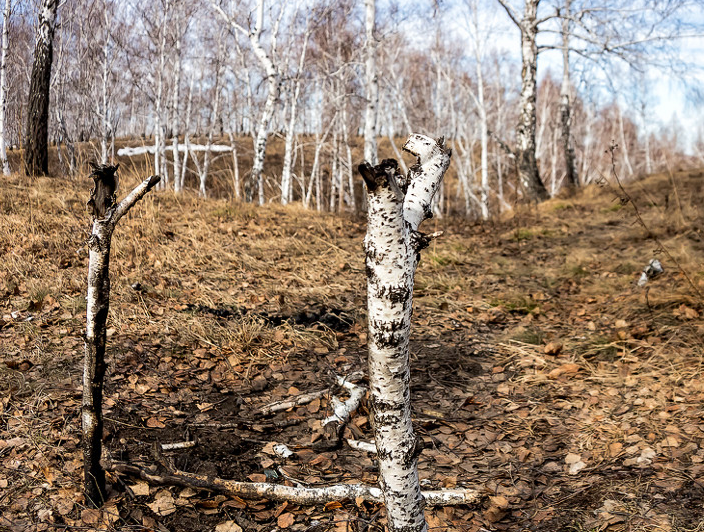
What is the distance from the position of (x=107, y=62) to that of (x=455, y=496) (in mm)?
18862

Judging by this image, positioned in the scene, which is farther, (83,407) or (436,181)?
(83,407)

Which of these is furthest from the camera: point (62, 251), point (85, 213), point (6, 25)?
point (6, 25)

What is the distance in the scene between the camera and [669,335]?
3.75 metres

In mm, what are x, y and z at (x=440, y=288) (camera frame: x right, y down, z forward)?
(870, 233, 5303)

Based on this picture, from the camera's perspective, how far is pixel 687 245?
5911mm

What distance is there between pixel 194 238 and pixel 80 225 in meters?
1.33

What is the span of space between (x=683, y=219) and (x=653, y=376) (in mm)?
4666

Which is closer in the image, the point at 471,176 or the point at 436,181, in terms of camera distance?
the point at 436,181

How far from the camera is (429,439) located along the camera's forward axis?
299cm

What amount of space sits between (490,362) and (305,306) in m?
1.67

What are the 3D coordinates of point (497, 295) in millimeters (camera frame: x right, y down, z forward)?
(1395, 294, 5169)

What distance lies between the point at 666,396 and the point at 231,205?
5.65 m

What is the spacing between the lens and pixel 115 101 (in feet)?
76.3

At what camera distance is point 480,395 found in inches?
136

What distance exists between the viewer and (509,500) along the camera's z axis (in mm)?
2456

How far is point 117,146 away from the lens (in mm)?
25969

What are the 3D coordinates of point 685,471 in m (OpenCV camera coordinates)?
(1.61, 0.99, 2.52)

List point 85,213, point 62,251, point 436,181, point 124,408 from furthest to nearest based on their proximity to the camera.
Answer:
point 85,213
point 62,251
point 124,408
point 436,181

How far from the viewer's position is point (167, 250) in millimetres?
5484

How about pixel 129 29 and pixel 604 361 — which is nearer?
pixel 604 361

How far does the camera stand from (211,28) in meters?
19.9

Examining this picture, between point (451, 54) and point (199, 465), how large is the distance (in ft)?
72.3
